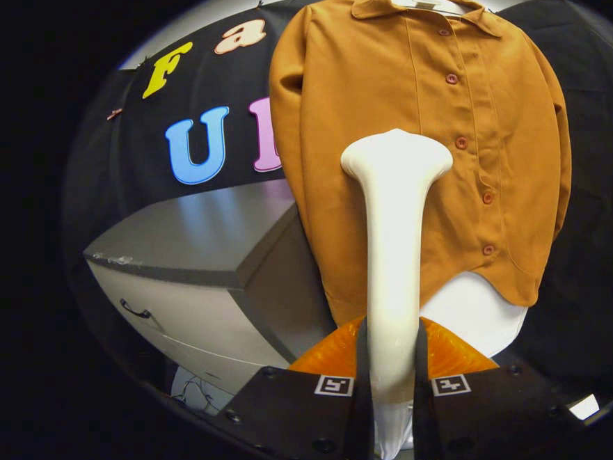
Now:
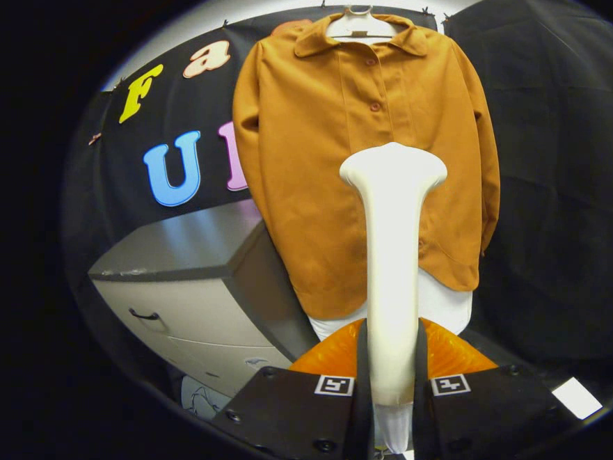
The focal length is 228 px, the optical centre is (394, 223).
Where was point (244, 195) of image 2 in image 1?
[274, 176]
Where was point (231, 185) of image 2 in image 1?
[258, 166]
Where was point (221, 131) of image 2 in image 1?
[252, 107]
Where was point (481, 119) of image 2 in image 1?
[561, 113]
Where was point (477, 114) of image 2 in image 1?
[557, 107]
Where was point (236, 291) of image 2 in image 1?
[254, 304]
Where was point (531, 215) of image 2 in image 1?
[581, 226]
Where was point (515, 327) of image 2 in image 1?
[543, 342]
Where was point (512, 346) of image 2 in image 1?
[535, 362]
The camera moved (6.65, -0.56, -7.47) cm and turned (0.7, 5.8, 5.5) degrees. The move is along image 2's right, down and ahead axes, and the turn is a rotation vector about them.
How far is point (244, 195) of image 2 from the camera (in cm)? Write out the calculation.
In image 1: (274, 176)
Lens distortion: too large to triangulate
Depth ≈ 75.4 cm
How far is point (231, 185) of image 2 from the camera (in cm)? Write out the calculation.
In image 1: (258, 166)
Lens distortion: too large to triangulate
Depth ≈ 71.5 cm
